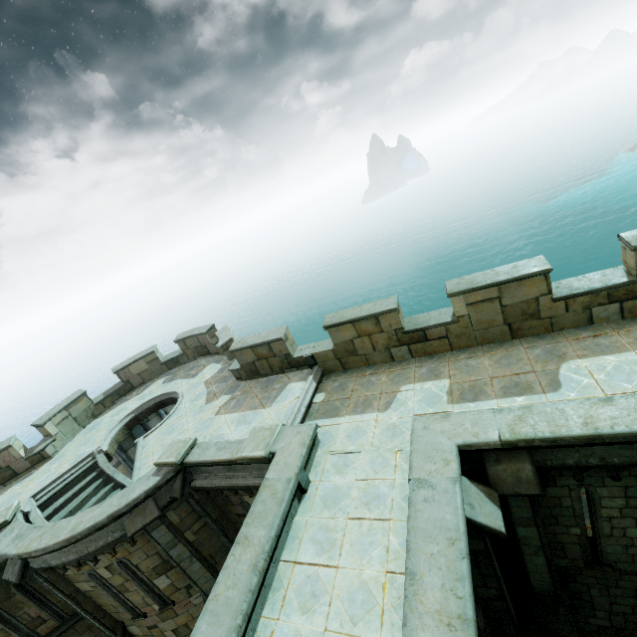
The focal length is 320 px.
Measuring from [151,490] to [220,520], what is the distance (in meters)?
2.66

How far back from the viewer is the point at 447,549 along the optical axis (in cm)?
442

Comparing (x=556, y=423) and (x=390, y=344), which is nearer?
(x=556, y=423)

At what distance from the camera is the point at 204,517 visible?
32.7 ft

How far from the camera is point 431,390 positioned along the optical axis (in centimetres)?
813

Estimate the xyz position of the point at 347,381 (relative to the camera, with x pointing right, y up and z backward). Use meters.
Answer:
(0.92, -1.99, -10.02)

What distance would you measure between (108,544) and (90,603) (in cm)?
316

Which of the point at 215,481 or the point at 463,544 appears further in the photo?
the point at 215,481

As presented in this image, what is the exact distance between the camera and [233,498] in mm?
9773

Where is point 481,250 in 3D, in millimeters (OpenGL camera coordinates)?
(37298, 15627, -73000)

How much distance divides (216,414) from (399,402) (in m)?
6.34

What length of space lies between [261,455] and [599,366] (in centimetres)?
771

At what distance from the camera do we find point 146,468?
9.84 metres

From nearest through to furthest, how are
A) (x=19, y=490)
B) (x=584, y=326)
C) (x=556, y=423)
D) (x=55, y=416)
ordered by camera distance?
(x=556, y=423) < (x=584, y=326) < (x=19, y=490) < (x=55, y=416)

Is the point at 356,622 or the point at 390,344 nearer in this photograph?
the point at 356,622

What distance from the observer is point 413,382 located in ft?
28.6

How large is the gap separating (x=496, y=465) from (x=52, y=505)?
14.2 m

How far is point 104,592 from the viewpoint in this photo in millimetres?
9773

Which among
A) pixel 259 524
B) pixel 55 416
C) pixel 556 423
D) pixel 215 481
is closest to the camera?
pixel 556 423

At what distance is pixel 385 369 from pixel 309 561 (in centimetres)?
542

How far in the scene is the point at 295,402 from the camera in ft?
31.6

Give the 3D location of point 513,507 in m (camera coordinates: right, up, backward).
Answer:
(3.68, -3.57, -6.03)

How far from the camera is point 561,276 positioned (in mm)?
56938
